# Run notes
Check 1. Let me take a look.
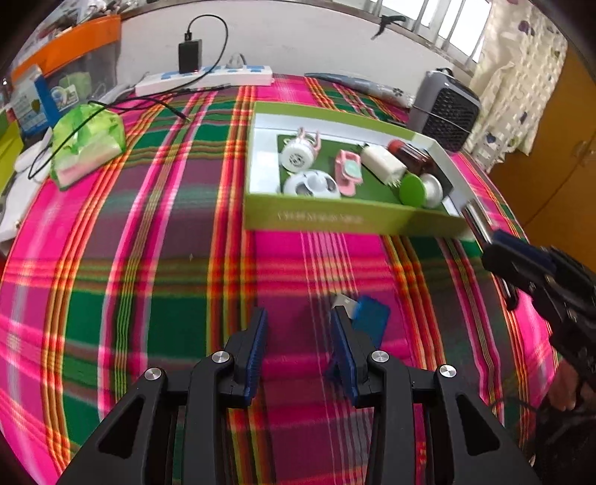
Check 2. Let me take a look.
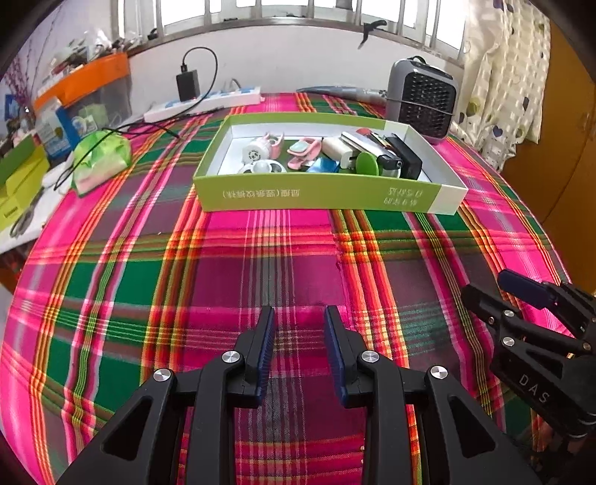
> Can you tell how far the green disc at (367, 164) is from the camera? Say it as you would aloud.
Nineteen centimetres.
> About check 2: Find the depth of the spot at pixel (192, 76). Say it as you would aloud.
Thirty-two centimetres.
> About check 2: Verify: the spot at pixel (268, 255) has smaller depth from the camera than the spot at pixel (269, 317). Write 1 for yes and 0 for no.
0
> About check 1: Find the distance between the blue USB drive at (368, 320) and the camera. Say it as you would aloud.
Twelve centimetres.
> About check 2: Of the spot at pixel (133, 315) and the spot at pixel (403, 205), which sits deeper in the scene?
The spot at pixel (403, 205).
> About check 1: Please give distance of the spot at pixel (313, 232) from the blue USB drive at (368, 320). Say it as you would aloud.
Seven centimetres.
